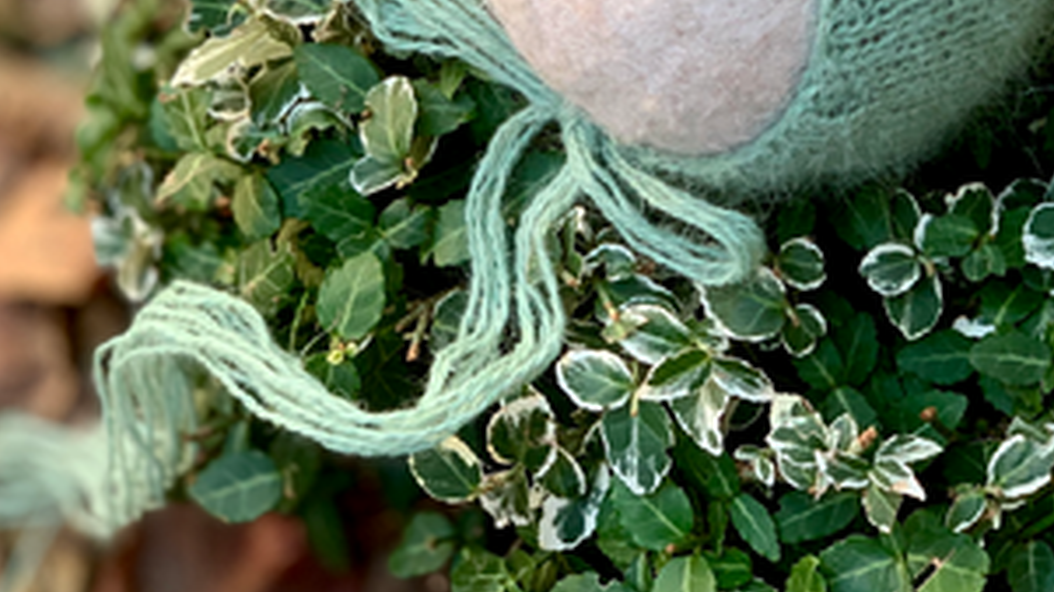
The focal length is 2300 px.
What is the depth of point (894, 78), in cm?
43.0
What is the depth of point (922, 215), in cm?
46.7
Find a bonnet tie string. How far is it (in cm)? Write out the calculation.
Location: (491, 267)
Endpoints: (113, 464), (611, 141)
Size in the image = sqrt((611 - 113)**2 + (464 - 141)**2) = 594 px
True size ~ 11.9 cm
Distance from the camera = focal length * true size / size in the image = 2300 * 11.9 / 594 = 46.1 cm
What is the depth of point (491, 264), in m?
0.460
